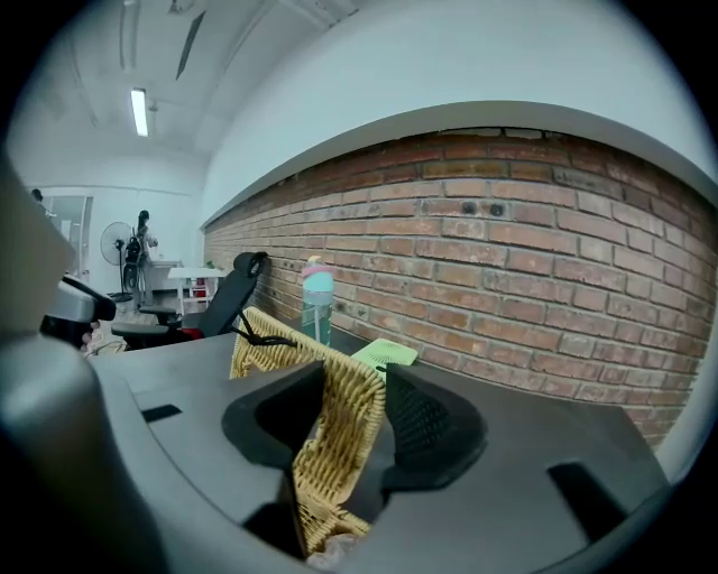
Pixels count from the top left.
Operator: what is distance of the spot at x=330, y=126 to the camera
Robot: That's 0.457m.
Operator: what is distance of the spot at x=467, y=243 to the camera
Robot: That's 0.386m.
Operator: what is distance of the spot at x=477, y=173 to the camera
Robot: That's 0.349m.
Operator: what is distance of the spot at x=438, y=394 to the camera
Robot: That's 0.061m.
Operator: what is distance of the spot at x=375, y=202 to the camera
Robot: That's 0.534m.
